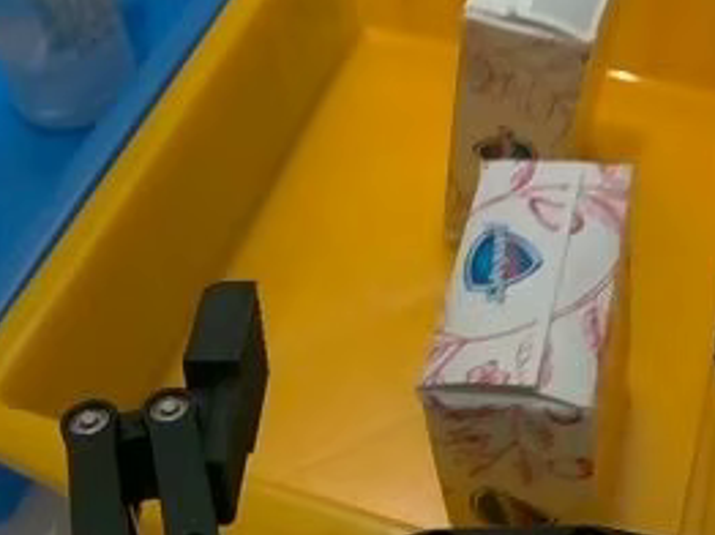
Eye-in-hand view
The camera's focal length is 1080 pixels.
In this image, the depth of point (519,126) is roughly 28.9 cm.
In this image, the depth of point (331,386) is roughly 32.7 cm.
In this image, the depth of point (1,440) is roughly 24.9 cm.
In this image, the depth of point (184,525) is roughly 14.2 cm.
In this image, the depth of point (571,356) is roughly 20.5 cm.
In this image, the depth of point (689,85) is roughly 38.3 cm.
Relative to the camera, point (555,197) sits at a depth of 22.8 cm.
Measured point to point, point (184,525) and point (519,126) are 17.6 cm apart.
